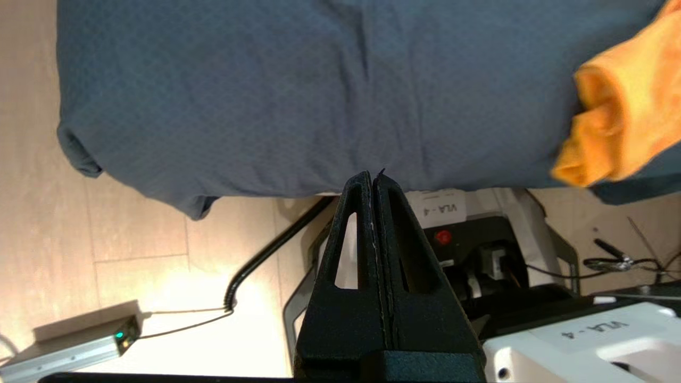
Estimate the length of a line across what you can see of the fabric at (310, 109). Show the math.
Physical size: about 41.4 cm
Edges: (61, 109), (580, 109)
Size in the image = 580 - 61 = 519 px
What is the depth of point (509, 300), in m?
0.42
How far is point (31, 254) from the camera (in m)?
0.77
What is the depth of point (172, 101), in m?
0.24
